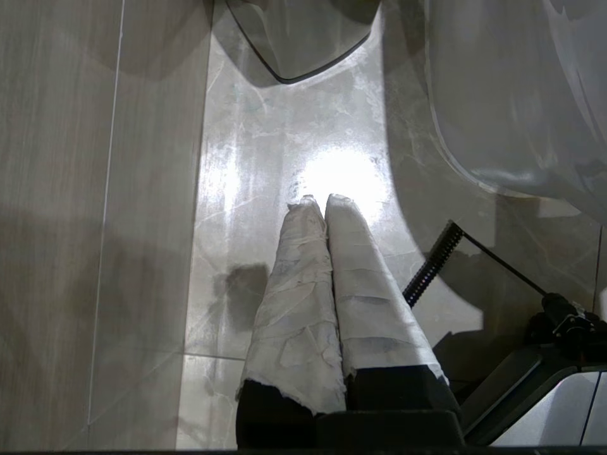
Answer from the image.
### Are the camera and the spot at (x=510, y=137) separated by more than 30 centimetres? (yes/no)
Yes.

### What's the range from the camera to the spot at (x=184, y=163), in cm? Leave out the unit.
55.1

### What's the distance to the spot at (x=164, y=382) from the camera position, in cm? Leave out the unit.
54.6

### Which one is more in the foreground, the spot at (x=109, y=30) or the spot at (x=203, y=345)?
spot at (x=109, y=30)

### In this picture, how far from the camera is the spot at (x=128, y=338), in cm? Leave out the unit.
42.0

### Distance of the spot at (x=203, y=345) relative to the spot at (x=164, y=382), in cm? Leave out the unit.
8.4

